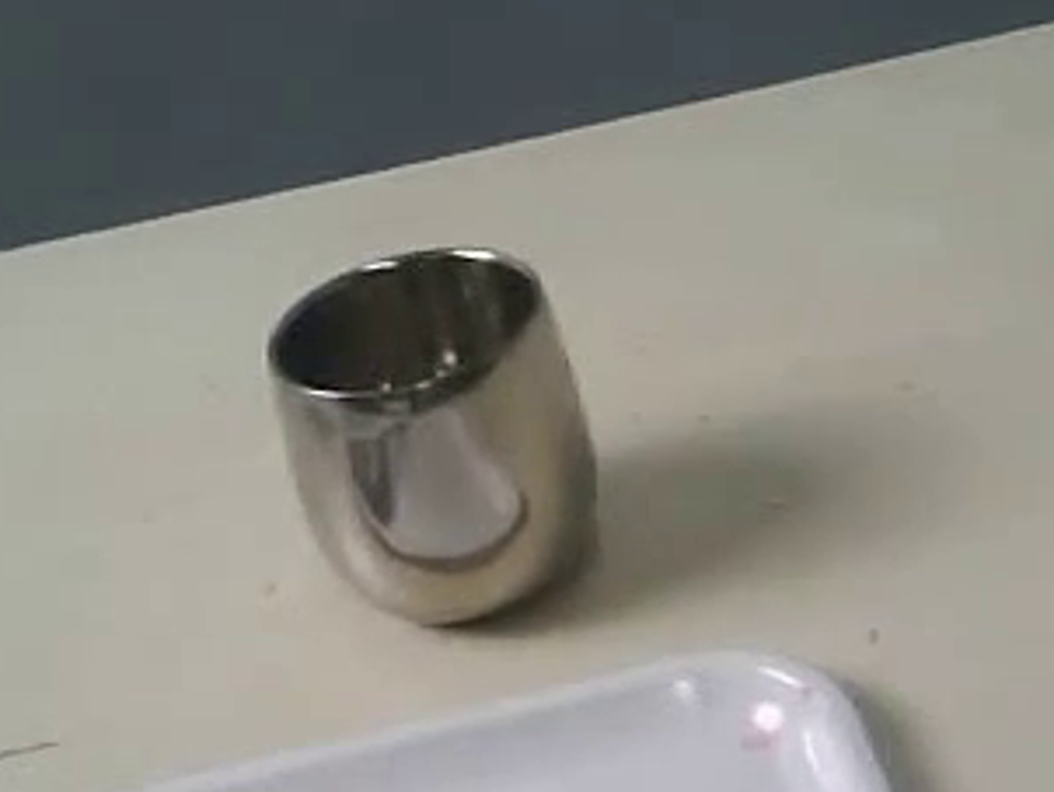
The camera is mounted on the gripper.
the small steel cup at (431, 434) breadth ... 2.8 in
camera depth of the white tray at (654, 776) ... 14.6 in
depth to the small steel cup at (431, 434) ... 15.0 in
